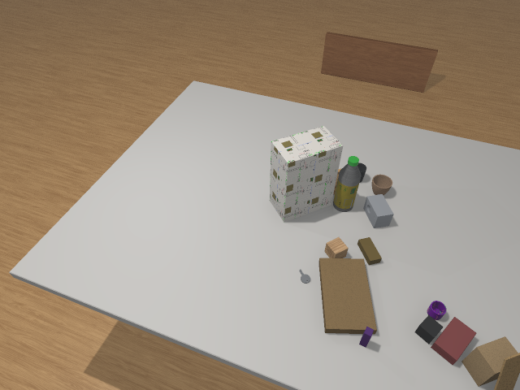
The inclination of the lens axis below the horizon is 47 degrees.
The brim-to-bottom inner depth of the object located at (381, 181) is 0.047 metres.
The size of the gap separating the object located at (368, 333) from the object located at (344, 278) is 0.008 metres.
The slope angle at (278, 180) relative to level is 90 degrees.
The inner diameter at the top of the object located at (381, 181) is 0.057 metres.
